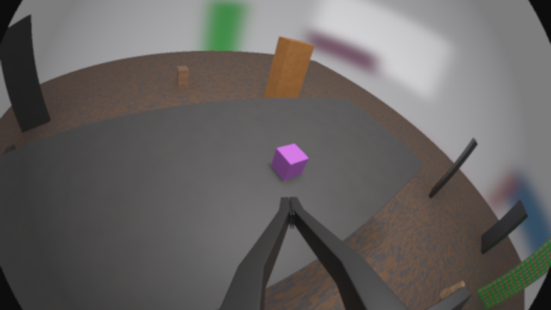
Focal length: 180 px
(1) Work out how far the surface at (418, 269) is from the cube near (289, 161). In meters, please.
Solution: 1.468 m
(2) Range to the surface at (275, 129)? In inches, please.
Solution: 22.3 in
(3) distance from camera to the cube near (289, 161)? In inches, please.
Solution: 15.3 in
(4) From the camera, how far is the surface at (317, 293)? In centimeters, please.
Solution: 76.4 cm
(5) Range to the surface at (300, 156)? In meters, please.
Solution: 0.409 m
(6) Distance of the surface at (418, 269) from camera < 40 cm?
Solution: No
